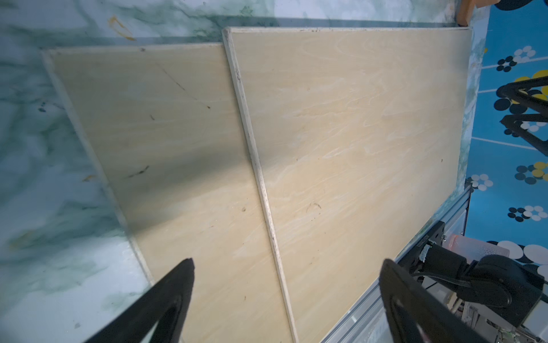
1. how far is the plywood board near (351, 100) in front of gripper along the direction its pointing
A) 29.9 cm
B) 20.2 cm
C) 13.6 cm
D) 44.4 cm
C
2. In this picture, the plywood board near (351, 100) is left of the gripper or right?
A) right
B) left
A
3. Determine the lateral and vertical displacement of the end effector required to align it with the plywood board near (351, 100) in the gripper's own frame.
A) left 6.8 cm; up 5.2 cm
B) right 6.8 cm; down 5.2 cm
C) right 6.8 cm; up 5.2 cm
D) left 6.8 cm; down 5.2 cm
C
